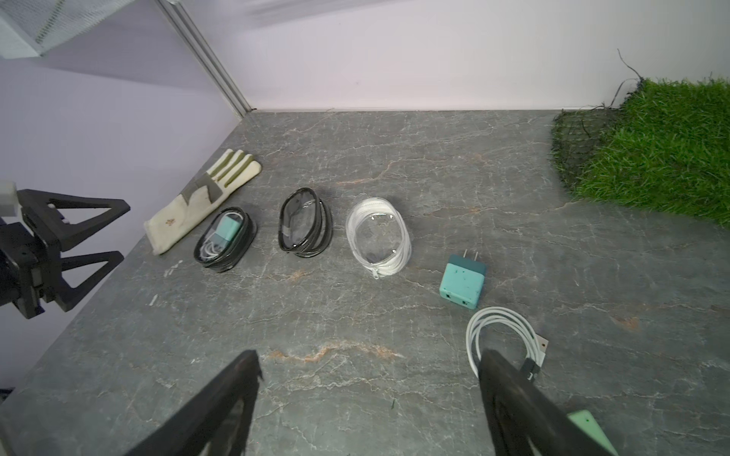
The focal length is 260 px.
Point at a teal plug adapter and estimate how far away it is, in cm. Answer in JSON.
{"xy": [462, 282], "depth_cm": 28.3}
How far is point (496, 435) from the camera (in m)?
0.083
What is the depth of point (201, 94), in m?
0.660
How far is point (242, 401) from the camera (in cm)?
8.5
